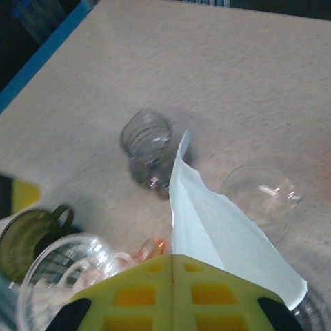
I'm trying to tell which is farther from the camera, the spot at pixel [94, 135] or the spot at pixel [227, 164].
the spot at pixel [94, 135]
Judging from the image, how far is the dark green dripper at [27, 238] from the spot at pixel [109, 216]?
approx. 12.6 centimetres
Depth estimate for the dark green dripper at [27, 238], please.
approx. 40.7 centimetres
Camera distance of the spot at pixel [257, 100]?
approx. 47.8 centimetres
